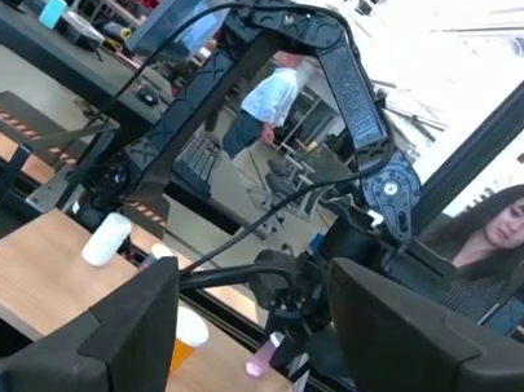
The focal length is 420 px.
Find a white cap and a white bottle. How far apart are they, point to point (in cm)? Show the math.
White cap: at (192, 327), depth ≈ 40.3 cm
White bottle: at (105, 242), depth ≈ 49.2 cm
Offset in the image plane ≈ 13.0 cm
Depth offset = 49.2 - 40.3 = 8.9 cm
Straight-line distance = √(offset in the image plane² + depth offset²) = √(13.0² + 8.9²) = 15.8 cm
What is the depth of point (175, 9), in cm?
75.4
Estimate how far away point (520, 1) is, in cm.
340.9
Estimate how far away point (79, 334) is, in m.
0.065
